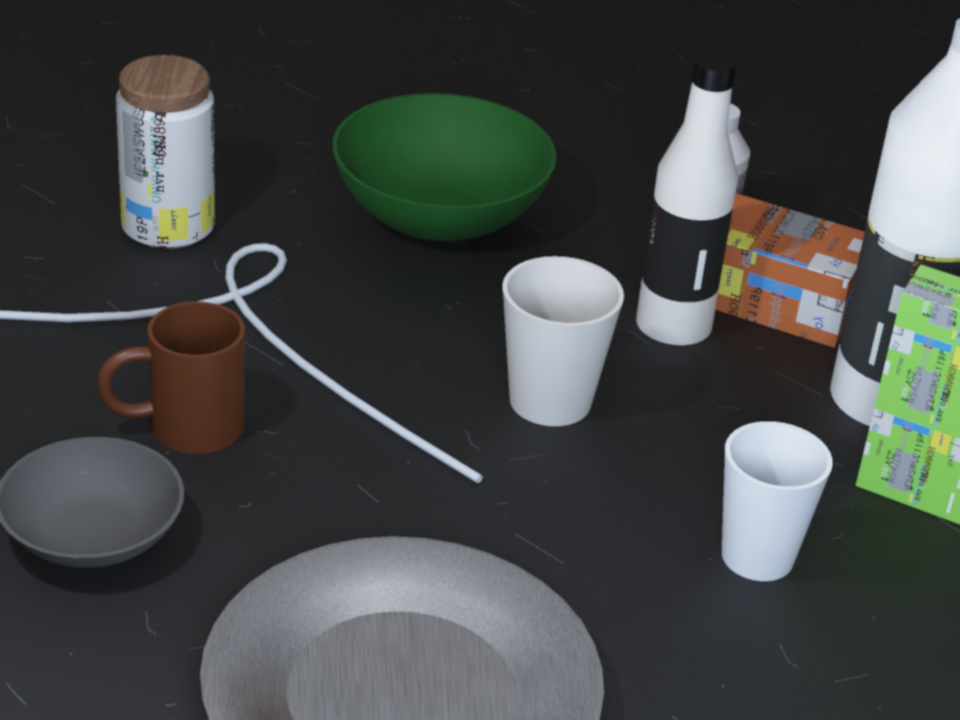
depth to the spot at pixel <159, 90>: 5.0 ft.
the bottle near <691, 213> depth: 4.8 ft.
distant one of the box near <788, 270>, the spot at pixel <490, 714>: The box near <788, 270>.
